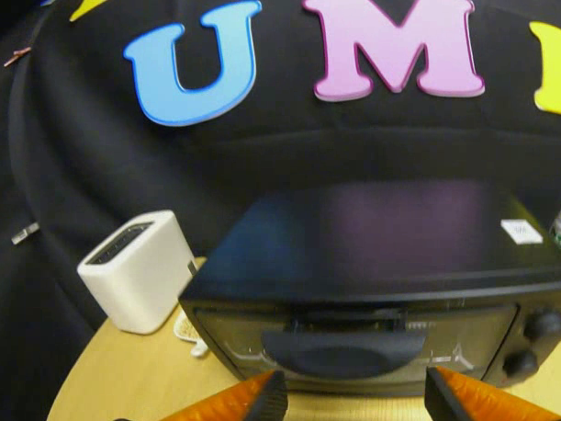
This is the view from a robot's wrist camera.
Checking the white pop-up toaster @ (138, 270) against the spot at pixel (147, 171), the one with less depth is the white pop-up toaster @ (138, 270).
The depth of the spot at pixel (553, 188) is 58 cm.
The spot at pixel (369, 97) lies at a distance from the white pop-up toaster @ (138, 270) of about 58 cm.
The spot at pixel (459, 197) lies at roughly 28 cm from the camera.
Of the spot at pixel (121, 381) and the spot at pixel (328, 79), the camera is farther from the spot at pixel (328, 79).
